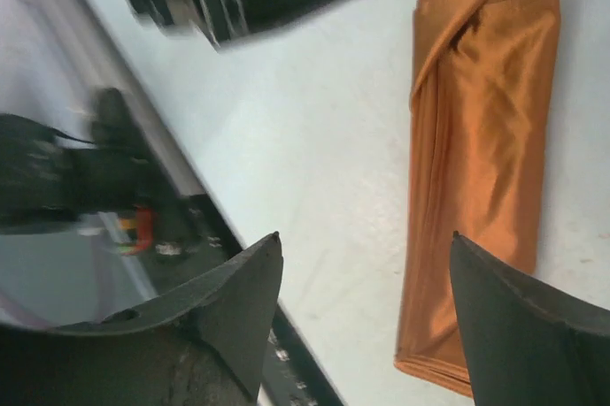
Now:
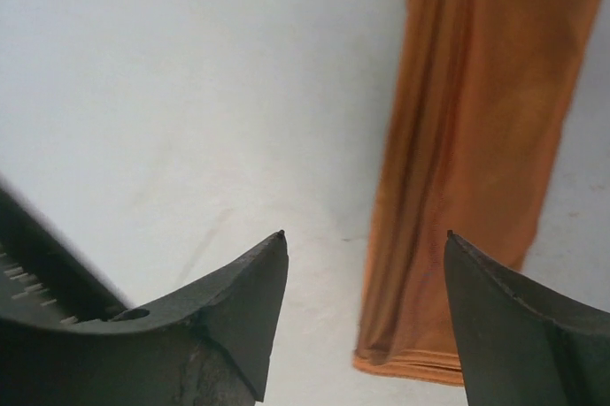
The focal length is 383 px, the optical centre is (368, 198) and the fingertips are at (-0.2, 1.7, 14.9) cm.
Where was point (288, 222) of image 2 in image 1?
[360, 257]
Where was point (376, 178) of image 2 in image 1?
[407, 224]
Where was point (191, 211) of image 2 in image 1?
[306, 251]
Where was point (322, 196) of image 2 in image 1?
[381, 241]
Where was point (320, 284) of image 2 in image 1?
[383, 304]
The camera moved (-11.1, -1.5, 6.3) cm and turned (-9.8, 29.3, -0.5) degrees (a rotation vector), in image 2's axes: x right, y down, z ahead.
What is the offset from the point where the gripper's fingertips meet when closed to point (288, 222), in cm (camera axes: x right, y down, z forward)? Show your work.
Match in image 1: (360, 257)
Lens distortion: small
Corrected for the turn = (360, 257) rotated by (9.8, -29.3, 0.5) degrees = (143, 193)
Shift in x = 143 − 288 = -145 px
Pixels from centre = 143 − 368 = -225 px
Depth = (focal length × move right − pixels from centre × move ahead) / shift = (383 × (-11.1) − (-225) × 6.3) / (-145) = (-4251.3 − (-1417.5)) / (-145) = -2833.8 / (-145) = 19.5 cm
Right of the camera = (x − centre x) × depth / focal length = (288 − 368) × 19.5 / 383 = -4.1 cm
Down from the camera = (y − centre y) × depth / focal length = (222 − 198) × 19.5 / 383 = 1.2 cm
Offset = (right, down, depth) − fingertips = (-4.1, 1.2, 19.5) − (-0.2, 1.7, 14.9) = (-3.9, -0.5, 4.6) cm
Would the fingertips close on that exact spot? no
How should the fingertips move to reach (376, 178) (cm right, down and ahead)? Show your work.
Match in image 1: (407, 224)
Lens distortion: small
Corrected for the turn = (407, 224) rotated by (9.8, -29.3, 0.5) degrees = (201, 156)
Shift in x = 201 − 376 = -175 px
Pixels from centre = 201 − 368 = -167 px
Depth = (focal length × move right − pixels from centre × move ahead) / shift = (383 × (-11.1) − (-167) × 6.3) / (-175) = (-4251.3 − (-1052.1)) / (-175) = -3199.2 / (-175) = 18.3 cm
Right of the camera = (x − centre x) × depth / focal length = (376 − 368) × 18.3 / 383 = 0.4 cm
Down from the camera = (y − centre y) × depth / focal length = (178 − 198) × 18.3 / 383 = -1.0 cm
Offset = (right, down, depth) − fingertips = (0.4, -1.0, 18.3) − (-0.2, 1.7, 14.9) = (0.6, -2.7, 3.4) cm
Would the fingertips close on that exact spot? no
